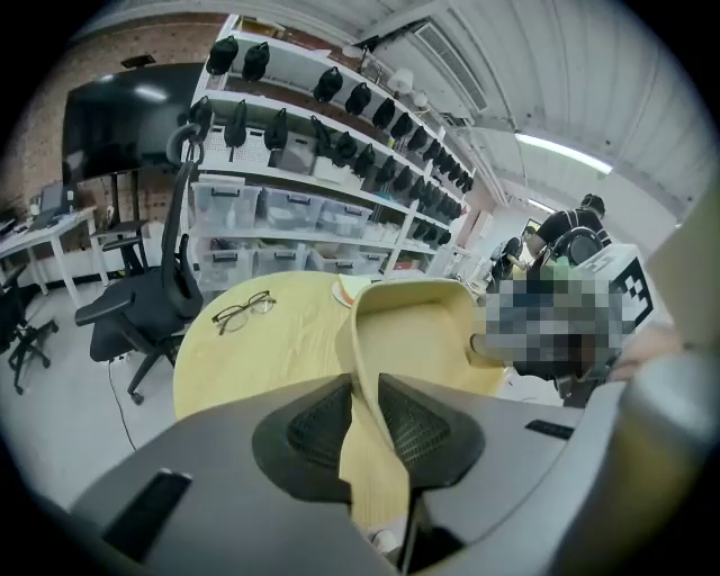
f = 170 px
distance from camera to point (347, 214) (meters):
1.37
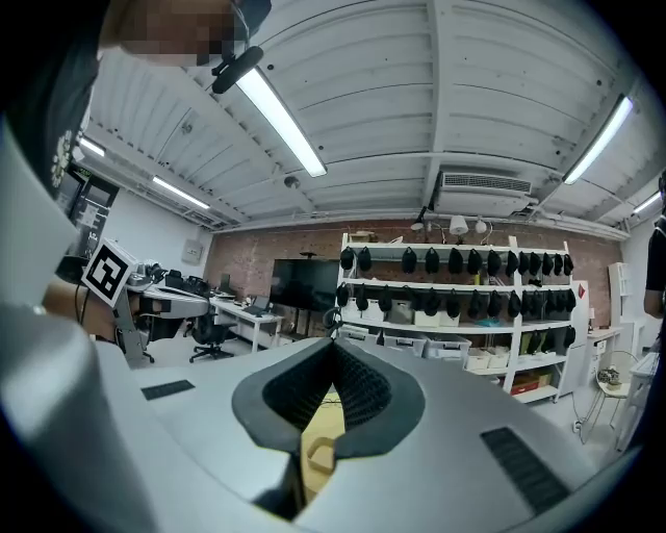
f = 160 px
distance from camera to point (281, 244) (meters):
3.20
